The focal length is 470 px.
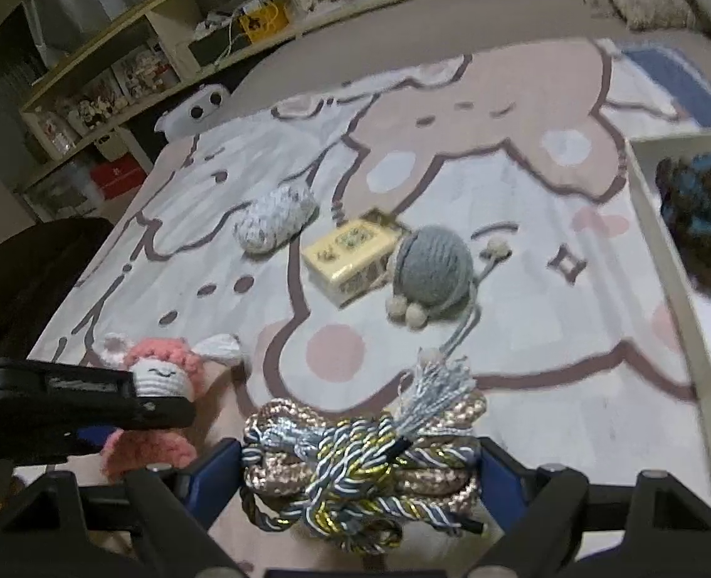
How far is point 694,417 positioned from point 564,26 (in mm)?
663

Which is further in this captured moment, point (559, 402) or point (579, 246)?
point (579, 246)

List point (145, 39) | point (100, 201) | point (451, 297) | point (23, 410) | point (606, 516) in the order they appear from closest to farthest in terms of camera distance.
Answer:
point (606, 516)
point (23, 410)
point (451, 297)
point (145, 39)
point (100, 201)

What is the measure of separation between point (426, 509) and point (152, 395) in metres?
0.155

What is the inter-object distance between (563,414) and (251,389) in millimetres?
189

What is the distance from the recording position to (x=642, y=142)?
258 millimetres

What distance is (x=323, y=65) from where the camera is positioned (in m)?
0.769

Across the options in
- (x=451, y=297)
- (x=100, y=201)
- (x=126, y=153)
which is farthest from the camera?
(x=100, y=201)

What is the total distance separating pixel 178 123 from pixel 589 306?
1072 millimetres

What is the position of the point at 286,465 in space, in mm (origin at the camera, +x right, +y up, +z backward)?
(-19, -47, -119)

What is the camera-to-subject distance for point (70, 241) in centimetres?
103.0

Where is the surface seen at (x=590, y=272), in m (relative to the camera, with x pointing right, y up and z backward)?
(0.144, 0.012, -0.262)

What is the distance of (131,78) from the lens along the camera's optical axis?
125.3 cm

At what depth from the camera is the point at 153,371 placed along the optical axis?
0.227 meters

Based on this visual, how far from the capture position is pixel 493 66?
503 millimetres

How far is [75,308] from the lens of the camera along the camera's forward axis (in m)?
0.462

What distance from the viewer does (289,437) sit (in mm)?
124

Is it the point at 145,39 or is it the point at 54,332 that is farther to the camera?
the point at 145,39

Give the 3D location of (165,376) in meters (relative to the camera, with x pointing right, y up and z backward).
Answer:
(-0.100, -0.044, -0.228)

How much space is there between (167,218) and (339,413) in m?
0.386

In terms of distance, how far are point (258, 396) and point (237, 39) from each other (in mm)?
1138

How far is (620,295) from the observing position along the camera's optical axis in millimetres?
241

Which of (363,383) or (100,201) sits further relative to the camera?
(100,201)
